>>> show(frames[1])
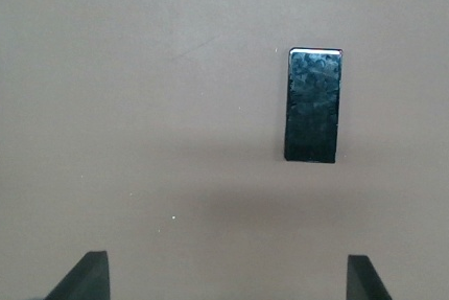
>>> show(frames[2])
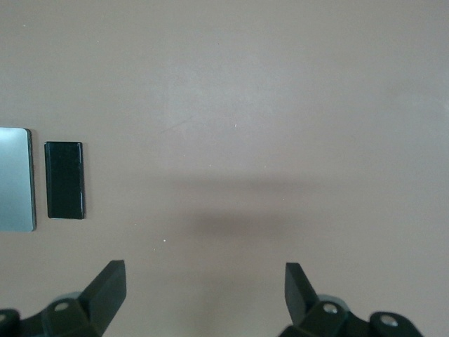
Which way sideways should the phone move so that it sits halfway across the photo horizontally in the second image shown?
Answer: Right
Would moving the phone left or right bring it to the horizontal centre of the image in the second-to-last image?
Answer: Left
